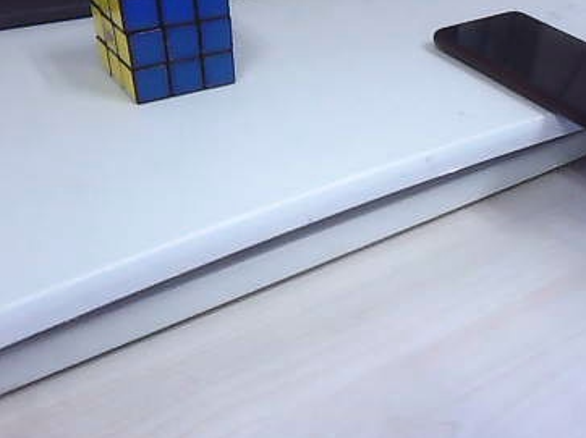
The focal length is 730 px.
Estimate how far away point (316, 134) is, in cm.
34.9
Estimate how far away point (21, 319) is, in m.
0.250
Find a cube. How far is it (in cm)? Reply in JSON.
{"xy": [161, 8], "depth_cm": 34.9}
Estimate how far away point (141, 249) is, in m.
0.275
